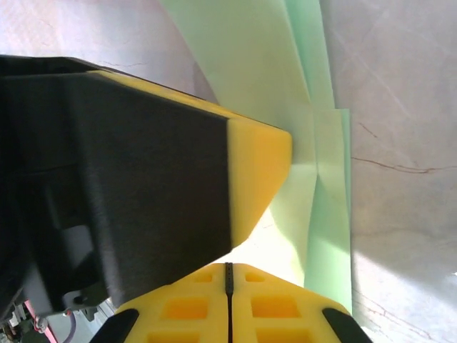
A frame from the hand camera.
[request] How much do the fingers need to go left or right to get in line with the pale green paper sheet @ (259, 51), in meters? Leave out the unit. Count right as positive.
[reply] 0.010
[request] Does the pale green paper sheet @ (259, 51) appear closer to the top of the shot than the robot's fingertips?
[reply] yes
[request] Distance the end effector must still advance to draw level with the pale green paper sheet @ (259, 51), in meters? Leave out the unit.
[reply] 0.038
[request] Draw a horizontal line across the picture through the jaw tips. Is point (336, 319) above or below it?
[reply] below
